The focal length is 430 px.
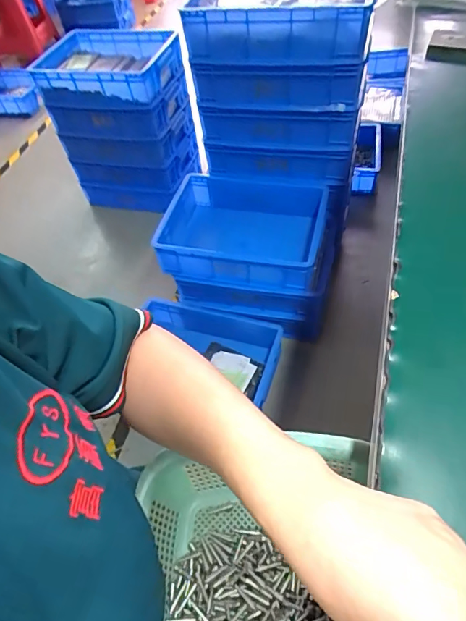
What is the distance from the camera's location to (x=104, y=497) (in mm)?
225

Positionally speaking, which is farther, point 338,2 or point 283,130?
point 283,130

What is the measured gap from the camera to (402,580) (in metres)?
0.20

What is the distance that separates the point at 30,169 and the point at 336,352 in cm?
166.4

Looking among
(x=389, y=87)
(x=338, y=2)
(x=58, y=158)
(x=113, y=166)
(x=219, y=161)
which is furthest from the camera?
(x=58, y=158)

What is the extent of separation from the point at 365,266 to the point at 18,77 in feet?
6.72

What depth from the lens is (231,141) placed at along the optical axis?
113.8cm

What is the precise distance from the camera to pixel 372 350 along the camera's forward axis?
1.07 m

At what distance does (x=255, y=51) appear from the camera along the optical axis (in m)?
0.96

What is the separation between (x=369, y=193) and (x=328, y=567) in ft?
5.08

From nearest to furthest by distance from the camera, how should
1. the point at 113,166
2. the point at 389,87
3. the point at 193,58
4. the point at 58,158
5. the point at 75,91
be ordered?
1. the point at 193,58
2. the point at 75,91
3. the point at 113,166
4. the point at 389,87
5. the point at 58,158

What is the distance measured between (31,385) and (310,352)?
0.97 meters

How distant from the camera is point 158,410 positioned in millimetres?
298

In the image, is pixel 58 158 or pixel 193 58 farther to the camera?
pixel 58 158

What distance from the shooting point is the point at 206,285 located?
115.1 cm

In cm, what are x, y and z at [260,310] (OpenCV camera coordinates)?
(7.6, 0.1, 117.7)

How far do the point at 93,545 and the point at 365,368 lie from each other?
2.972ft

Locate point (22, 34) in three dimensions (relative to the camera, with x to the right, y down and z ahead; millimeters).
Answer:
(-1136, -1487, 2332)

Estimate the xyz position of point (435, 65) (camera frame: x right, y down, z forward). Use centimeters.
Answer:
(29.1, -35.1, 62.0)

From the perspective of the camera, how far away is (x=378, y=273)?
52.04 inches

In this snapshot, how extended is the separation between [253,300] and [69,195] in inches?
50.68

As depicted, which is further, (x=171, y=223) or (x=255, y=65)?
(x=171, y=223)

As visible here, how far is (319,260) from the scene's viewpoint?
3.935 feet
